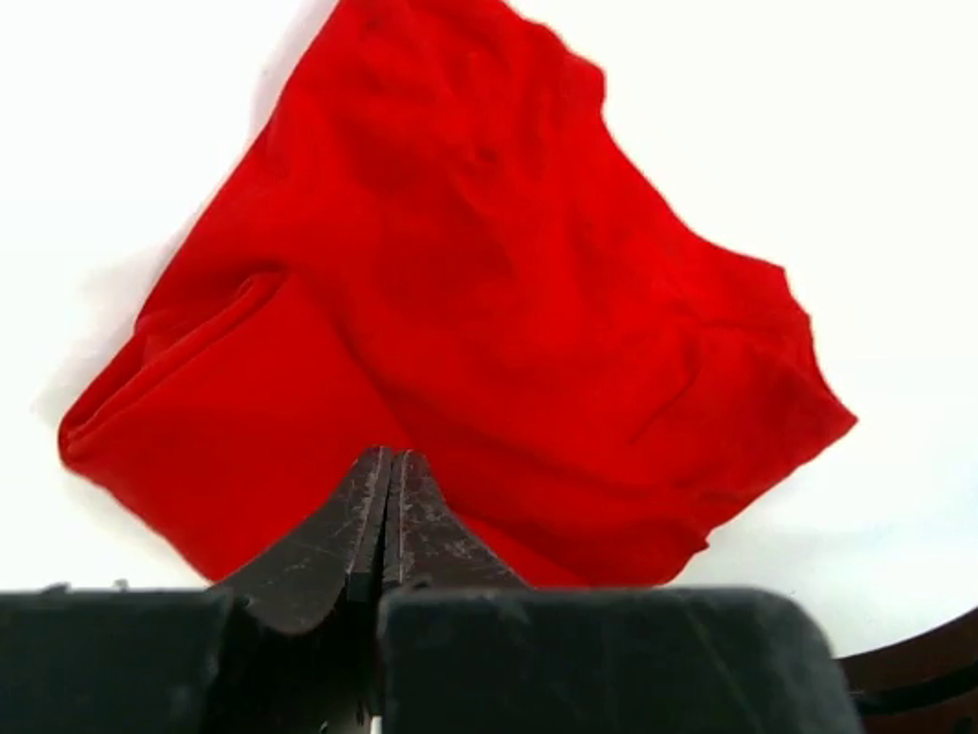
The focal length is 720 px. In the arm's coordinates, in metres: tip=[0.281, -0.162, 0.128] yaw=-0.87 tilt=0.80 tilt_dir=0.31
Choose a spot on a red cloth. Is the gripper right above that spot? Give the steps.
Red cloth: pixel (435, 265)
Going straight down, the gripper lands at: (305, 394)
Offset right in the image ≈ 0.051 m
Offset up in the image ≈ 0.041 m
Image right, in the arm's axes = (cos(yaw), sin(yaw)) = (cos(-0.87), sin(-0.87)) = (0.645, -0.764)
Image up, in the arm's axes = (-sin(yaw), cos(yaw)) = (0.764, 0.645)
Move = offset right × image right + offset up × image up = 0.051 × (0.645, -0.764) + 0.041 × (0.764, 0.645) = (0.064, -0.013) m
New position = tip + move = (0.281, -0.162) + (0.064, -0.013) = (0.345, -0.175) m
Distance to move = √(0.064² + (-0.013)²) = 0.065 m
Lined up (within 0.02 m)? 0.065 ≥ 0.02, so no
